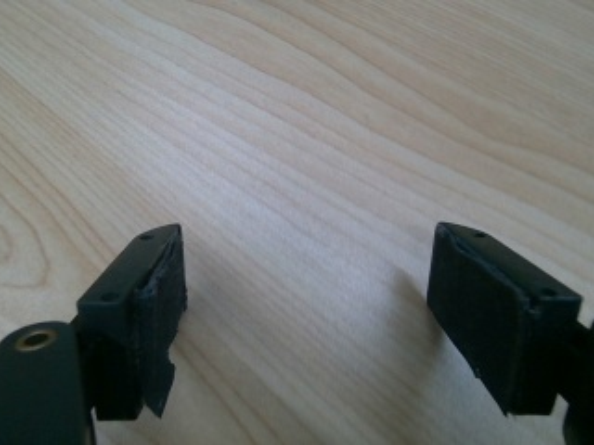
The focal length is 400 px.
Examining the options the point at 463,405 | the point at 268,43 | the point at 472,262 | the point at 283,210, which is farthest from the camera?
the point at 268,43

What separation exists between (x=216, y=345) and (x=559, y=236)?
0.337ft

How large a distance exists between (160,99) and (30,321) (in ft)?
0.260

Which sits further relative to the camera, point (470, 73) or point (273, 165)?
point (470, 73)

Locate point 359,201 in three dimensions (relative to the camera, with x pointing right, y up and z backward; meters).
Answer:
(0.018, 0.006, -0.122)

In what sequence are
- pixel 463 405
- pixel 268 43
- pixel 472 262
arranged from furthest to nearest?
pixel 268 43, pixel 463 405, pixel 472 262

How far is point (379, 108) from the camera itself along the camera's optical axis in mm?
139

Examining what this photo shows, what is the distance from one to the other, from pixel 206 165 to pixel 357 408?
0.261ft

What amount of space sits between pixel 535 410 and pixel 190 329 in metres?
0.074

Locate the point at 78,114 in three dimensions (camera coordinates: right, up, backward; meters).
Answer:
(-0.072, 0.036, -0.129)

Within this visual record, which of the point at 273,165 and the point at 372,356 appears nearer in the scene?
the point at 372,356

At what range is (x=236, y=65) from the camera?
14.4cm

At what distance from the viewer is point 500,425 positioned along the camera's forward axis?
97 mm

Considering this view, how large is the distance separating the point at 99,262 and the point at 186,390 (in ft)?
0.138

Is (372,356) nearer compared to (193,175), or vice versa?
(372,356)

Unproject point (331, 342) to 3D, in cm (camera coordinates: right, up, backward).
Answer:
(0.8, -3.0, -10.2)

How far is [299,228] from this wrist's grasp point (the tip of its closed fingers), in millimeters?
8

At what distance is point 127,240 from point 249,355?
0.154 ft

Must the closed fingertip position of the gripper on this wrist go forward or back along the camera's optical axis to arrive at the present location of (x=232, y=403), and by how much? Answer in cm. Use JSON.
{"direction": "back", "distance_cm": 1.9}

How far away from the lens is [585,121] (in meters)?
0.144

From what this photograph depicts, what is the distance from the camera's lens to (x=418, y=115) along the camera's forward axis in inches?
5.48

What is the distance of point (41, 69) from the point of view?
136mm

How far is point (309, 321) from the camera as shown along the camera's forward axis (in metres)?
0.104

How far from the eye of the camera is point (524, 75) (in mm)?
152

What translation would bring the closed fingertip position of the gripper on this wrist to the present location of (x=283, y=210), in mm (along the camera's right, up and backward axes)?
(-6, 12, -6)

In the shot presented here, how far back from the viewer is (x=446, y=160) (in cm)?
13.1

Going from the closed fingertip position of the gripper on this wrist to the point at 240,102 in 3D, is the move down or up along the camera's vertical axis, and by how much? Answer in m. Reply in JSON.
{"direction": "up", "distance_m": 0.049}
